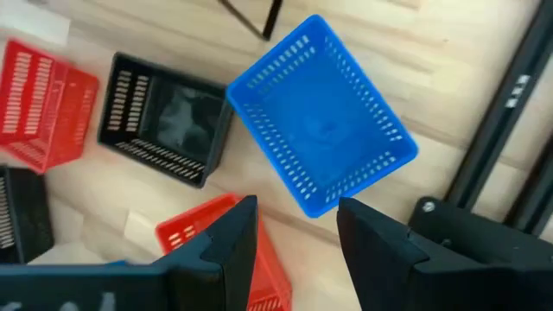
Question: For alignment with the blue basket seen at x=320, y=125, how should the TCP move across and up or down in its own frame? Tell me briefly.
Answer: Go 0.039 meters to the right and 0.020 meters down.

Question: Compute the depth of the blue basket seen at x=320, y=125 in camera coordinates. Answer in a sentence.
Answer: The blue basket seen at x=320, y=125 lies at roughly 0.314 meters from the camera.

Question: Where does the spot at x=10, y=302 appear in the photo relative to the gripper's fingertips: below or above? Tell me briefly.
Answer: The spot at x=10, y=302 appears below the gripper's fingertips in the photo.

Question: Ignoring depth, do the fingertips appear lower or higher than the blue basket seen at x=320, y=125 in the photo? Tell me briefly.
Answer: In the photo, the fingertips appear lower than the blue basket seen at x=320, y=125.

